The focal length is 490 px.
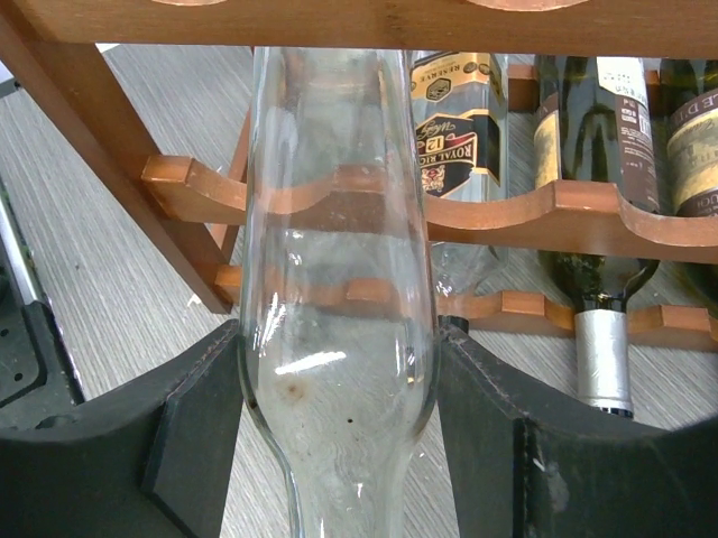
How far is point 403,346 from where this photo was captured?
0.126 metres

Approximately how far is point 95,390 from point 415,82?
316 millimetres

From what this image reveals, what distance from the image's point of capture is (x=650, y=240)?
0.713 ft

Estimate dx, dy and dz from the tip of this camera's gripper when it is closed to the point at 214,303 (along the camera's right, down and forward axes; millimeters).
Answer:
(-95, 4, 190)

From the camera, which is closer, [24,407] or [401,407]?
[401,407]

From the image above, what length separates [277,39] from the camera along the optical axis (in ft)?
0.490

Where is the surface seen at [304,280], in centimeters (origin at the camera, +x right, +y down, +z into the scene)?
(-1.4, 0.3, 12.9)

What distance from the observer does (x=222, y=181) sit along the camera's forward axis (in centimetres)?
23.7

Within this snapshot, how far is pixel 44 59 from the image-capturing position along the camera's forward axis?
0.531 feet

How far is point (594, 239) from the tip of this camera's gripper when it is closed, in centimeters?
13.8

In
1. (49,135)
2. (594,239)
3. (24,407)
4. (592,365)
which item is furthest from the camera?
(49,135)

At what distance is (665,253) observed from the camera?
0.730 feet

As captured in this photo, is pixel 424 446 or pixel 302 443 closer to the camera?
pixel 302 443

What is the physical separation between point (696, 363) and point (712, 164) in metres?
0.129

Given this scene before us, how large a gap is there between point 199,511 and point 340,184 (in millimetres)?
89

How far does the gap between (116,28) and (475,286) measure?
0.244 m

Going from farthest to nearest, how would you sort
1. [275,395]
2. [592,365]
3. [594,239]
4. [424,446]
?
[424,446] → [592,365] → [594,239] → [275,395]

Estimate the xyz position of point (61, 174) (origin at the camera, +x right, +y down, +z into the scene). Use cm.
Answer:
(-26.7, -8.5, 42.7)

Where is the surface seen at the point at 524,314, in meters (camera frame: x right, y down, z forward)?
(0.104, 0.029, 0.305)

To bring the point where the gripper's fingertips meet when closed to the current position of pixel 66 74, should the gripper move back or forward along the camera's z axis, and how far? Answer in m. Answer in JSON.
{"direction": "forward", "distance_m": 0.024}

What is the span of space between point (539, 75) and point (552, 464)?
0.377 meters

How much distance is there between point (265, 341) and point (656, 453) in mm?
95

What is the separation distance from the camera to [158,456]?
79 millimetres

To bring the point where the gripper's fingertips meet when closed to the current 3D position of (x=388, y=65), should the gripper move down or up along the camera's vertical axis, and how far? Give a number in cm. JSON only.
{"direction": "up", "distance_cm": 8.5}

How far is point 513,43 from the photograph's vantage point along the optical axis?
14.2 cm

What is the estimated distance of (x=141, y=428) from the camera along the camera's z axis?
7.3 centimetres

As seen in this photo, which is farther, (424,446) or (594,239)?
(424,446)
